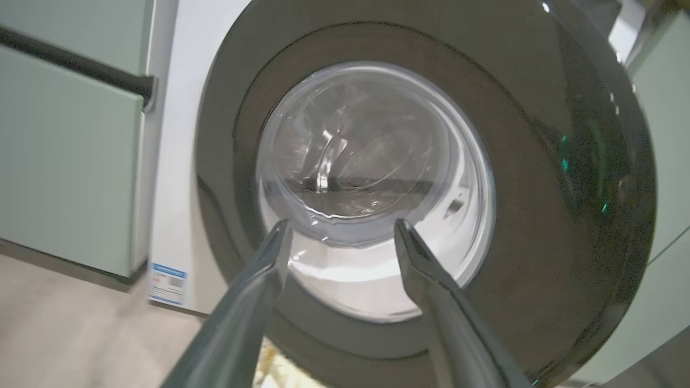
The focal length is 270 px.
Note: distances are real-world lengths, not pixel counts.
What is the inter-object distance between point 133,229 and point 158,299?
19.6cm

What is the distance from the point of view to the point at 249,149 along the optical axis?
375 millimetres

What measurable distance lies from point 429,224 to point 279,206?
0.905 ft

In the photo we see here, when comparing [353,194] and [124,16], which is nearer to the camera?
[124,16]

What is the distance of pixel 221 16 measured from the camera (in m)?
0.316

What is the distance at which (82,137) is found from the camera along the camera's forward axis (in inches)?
15.38

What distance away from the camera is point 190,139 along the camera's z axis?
1.303ft

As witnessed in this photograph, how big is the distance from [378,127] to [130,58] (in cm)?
35.4

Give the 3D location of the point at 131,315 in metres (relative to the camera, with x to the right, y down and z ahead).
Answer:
(-0.456, 0.276, 0.557)

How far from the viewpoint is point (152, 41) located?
1.092 feet

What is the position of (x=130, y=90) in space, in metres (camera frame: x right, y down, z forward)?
(-0.301, -0.138, 0.368)

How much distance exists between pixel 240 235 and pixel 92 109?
28.1 cm

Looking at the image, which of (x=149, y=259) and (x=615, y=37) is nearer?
(x=615, y=37)

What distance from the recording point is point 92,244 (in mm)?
495

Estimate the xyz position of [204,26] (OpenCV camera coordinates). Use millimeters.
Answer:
(-172, -201, 323)

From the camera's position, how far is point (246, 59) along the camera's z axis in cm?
31.4

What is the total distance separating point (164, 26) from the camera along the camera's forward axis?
330 mm

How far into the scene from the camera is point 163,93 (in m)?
0.380

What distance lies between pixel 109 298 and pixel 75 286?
0.079 meters

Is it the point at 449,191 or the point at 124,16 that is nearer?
the point at 124,16

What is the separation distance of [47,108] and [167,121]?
181mm
